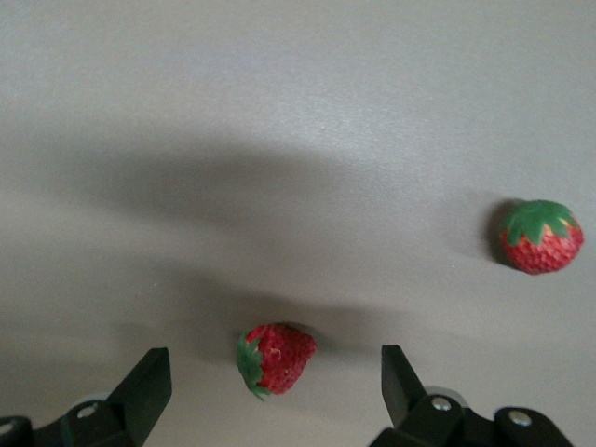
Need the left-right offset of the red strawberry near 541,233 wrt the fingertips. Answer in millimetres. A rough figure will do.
111 mm to the right.
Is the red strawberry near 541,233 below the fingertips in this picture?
No.
